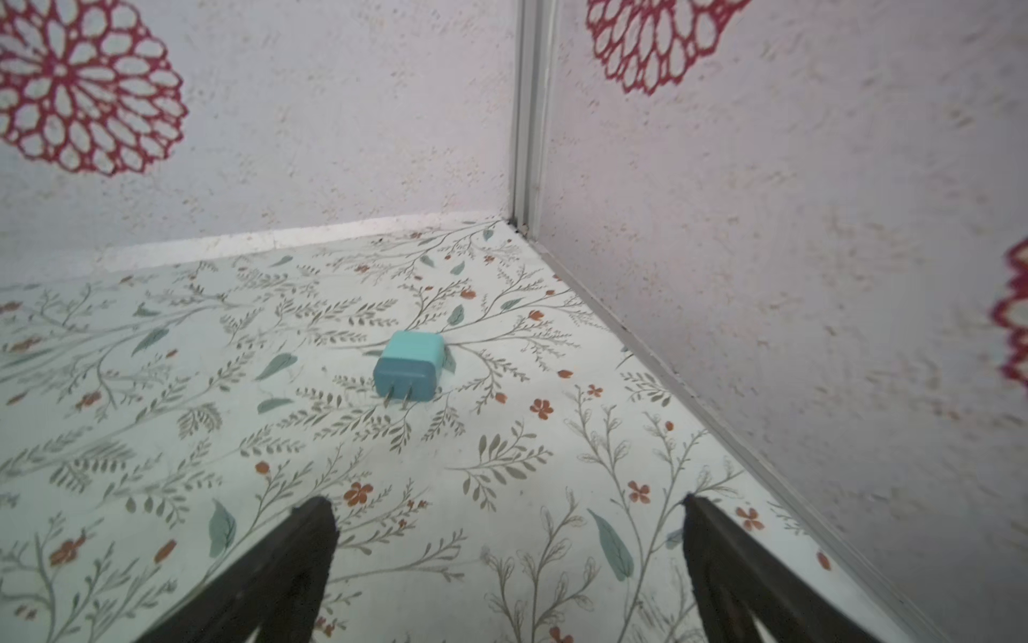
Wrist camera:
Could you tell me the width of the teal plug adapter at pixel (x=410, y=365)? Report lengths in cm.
Approximately 4.5 centimetres.

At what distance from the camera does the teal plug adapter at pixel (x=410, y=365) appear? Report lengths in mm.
It's 254 millimetres away.

